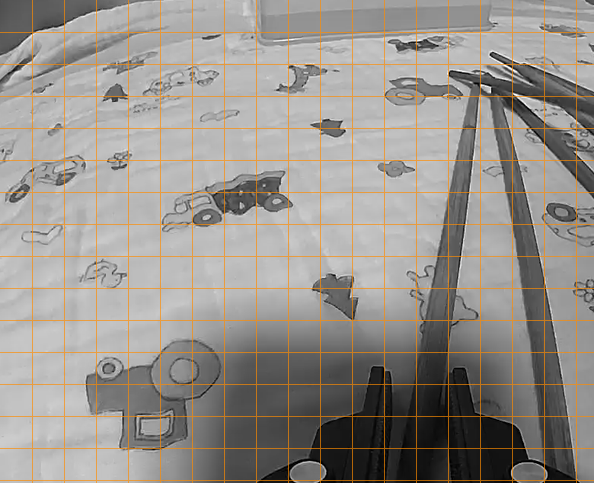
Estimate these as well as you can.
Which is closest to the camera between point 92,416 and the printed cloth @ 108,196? point 92,416
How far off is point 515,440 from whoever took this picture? about 3.1 inches
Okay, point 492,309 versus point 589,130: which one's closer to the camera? point 492,309
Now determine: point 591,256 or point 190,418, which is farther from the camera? point 591,256
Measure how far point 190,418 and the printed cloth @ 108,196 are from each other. about 4.8 inches
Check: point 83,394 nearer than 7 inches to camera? yes
